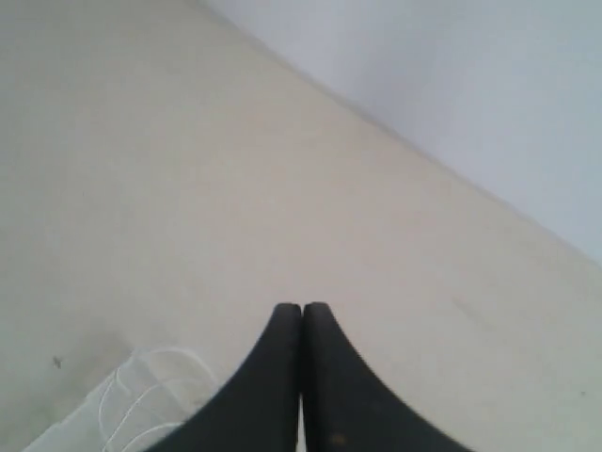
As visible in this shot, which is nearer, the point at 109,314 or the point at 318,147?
the point at 109,314

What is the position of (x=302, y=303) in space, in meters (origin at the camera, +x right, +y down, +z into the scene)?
(0.002, 0.086, 0.412)

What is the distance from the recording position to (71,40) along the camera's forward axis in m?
0.534

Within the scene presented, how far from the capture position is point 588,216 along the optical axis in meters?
0.463

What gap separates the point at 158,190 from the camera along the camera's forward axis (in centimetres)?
45.0

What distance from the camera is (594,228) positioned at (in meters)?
0.468

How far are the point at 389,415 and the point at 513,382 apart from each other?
400mm

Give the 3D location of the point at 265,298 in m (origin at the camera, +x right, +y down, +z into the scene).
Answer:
(-0.030, 0.080, 0.409)

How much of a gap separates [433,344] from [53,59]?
1.612 feet

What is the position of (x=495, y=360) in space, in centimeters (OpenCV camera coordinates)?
(17.5, 13.7, 41.8)

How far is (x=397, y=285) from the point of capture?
0.441 m

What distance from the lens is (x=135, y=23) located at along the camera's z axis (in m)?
0.571

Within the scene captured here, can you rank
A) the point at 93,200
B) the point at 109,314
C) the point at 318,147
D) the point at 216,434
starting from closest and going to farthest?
the point at 216,434 < the point at 109,314 < the point at 93,200 < the point at 318,147

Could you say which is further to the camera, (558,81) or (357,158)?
(357,158)

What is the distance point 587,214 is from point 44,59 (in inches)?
23.18

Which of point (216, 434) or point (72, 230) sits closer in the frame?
point (216, 434)

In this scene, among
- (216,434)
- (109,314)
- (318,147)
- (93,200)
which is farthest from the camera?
(318,147)

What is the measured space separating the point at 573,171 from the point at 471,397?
8.98 inches

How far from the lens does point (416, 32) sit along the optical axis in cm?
43.5

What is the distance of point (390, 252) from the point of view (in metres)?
0.460

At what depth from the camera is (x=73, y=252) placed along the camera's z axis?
0.401 m

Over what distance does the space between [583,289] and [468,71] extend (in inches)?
9.98

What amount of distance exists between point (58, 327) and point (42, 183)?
142 millimetres
